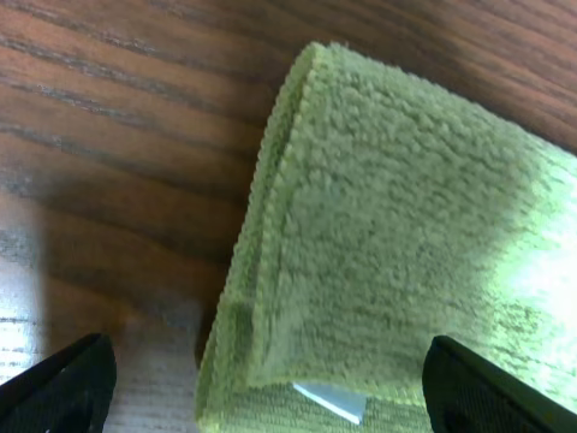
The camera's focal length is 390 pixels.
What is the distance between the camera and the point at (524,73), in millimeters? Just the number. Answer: 136
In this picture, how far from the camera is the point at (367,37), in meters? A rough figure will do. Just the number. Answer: 0.12
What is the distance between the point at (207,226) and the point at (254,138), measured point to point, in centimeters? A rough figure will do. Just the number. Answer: 3
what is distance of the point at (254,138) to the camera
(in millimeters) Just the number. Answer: 108
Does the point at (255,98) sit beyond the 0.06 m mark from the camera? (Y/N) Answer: Y
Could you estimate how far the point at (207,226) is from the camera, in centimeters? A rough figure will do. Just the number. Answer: 11
